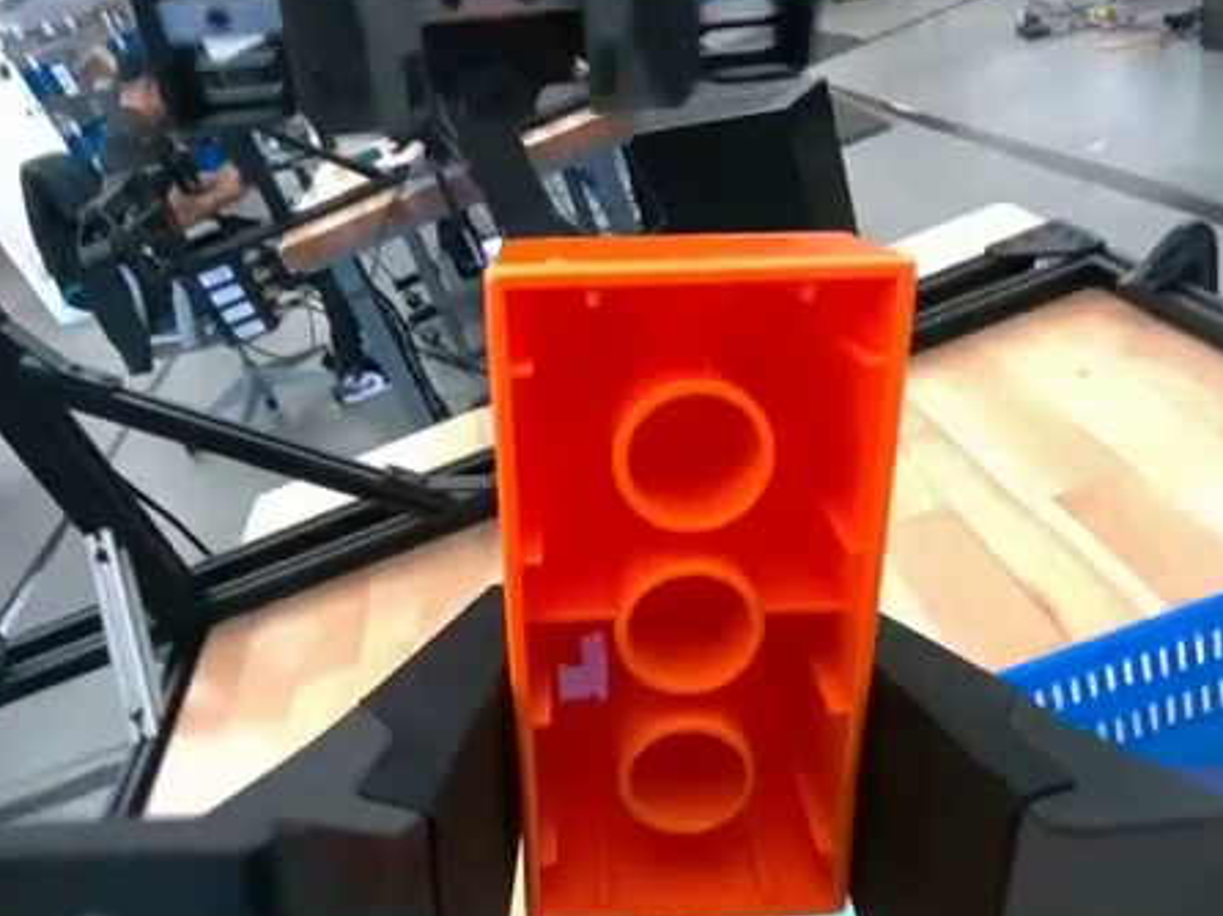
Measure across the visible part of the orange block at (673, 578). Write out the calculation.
True size ~ 3.2 cm
Edge pixels: (509, 582), (879, 573)
Apparent size = sqrt((879 - 509)**2 + (582 - 573)**2) = 370 px
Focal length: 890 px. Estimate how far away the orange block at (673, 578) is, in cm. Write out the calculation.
Distance from the camera = focal length * true size / apparent size = 890 * 3.2 / 370 = 7.7 cm
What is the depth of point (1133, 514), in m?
0.45
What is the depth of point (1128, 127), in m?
2.86
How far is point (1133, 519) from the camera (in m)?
0.45
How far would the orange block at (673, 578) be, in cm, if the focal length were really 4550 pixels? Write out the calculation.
Distance from the camera = focal length * true size / apparent size = 4550 * 3.2 / 370 = 39.4 cm
